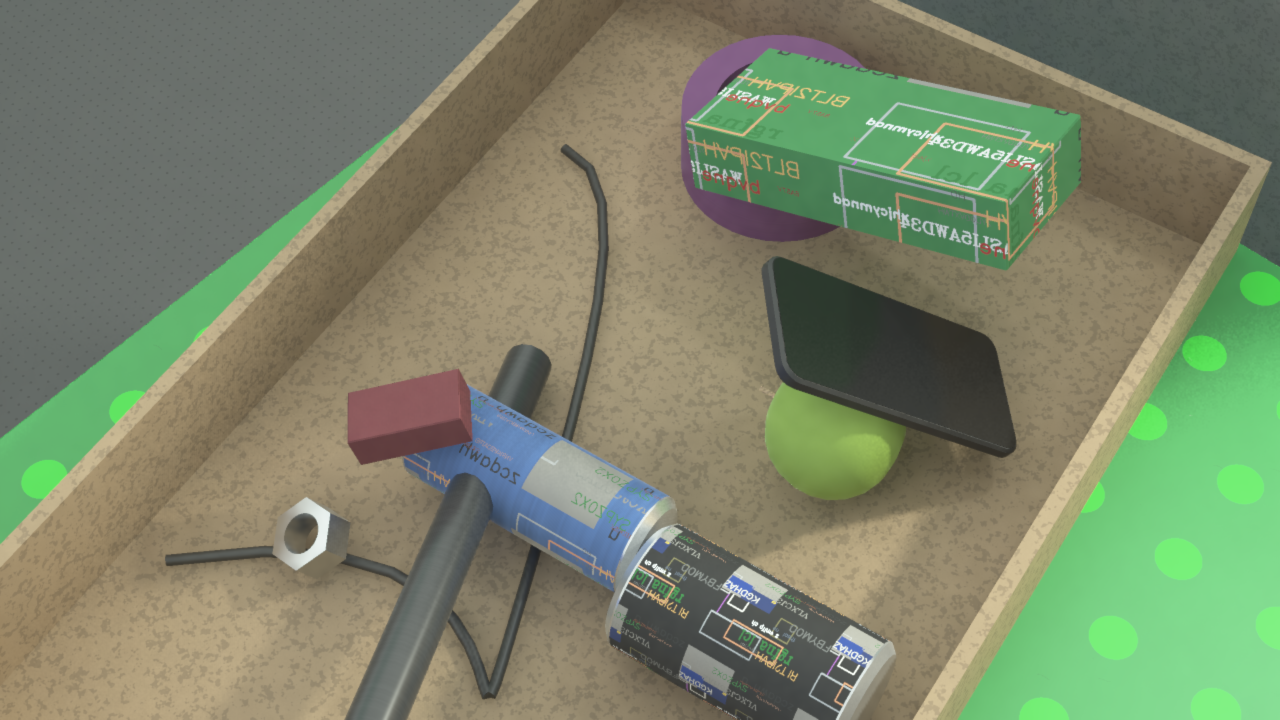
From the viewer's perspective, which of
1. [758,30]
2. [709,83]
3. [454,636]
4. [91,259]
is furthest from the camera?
[91,259]

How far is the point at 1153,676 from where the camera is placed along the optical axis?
899mm

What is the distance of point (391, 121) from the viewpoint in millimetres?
2209

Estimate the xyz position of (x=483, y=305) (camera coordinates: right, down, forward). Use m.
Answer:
(-0.085, -0.030, 1.025)

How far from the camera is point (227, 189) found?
2.15 m

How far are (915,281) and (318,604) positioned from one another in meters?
0.36

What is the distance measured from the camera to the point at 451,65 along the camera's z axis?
2259 mm

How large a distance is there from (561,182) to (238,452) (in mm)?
243

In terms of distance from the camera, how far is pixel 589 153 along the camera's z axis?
3.565 feet

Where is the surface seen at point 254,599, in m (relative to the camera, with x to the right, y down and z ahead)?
(-0.189, 0.118, 0.925)

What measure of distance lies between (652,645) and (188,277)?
1.34 m

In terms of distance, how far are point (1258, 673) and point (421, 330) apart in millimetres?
460

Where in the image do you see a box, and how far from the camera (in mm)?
(888,155), 925 mm

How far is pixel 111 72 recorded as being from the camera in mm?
2259

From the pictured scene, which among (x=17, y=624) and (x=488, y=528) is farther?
(x=488, y=528)

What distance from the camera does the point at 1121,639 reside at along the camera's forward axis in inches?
35.83

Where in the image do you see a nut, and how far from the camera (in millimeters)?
(298, 532), 930 millimeters

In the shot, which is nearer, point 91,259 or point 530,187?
point 530,187

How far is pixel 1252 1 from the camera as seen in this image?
1.26 metres
